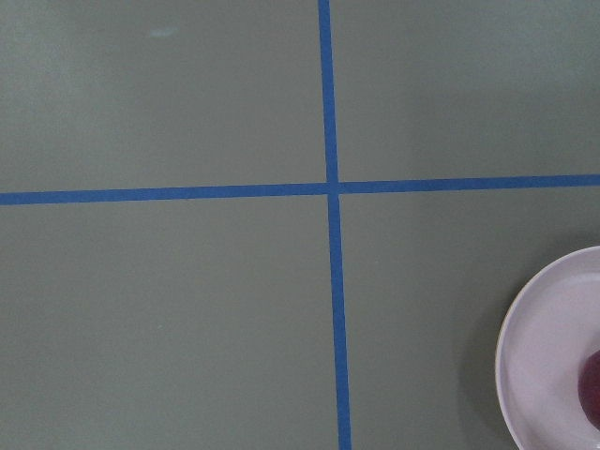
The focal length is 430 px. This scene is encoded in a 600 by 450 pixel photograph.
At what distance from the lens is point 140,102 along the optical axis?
37.7 centimetres

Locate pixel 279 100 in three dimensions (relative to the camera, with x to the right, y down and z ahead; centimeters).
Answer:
(-1.8, -11.0, 38.0)

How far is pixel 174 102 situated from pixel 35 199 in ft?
0.470

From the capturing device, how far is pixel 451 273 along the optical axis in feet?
1.212

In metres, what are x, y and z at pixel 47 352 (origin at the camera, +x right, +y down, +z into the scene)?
(-0.207, 0.103, 0.355)

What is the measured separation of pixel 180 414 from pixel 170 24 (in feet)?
1.095

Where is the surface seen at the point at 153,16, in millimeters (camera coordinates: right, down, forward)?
(-130, -187, 385)

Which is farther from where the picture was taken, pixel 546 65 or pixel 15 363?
pixel 546 65

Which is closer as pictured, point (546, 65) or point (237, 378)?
point (237, 378)

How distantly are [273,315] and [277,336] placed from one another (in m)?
0.017

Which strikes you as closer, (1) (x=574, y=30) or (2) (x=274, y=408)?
(2) (x=274, y=408)

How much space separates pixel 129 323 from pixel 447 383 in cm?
26.8

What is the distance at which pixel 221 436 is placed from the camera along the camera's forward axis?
1.156 ft

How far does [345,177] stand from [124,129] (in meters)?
0.195

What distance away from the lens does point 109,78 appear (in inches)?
14.91

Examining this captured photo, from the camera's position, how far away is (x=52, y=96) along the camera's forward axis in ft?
1.233

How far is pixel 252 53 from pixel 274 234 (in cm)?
16.1

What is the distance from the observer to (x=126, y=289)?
1.187ft

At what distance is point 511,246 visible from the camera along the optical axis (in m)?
0.373

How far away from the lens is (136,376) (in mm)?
355

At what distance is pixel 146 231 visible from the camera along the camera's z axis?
367mm
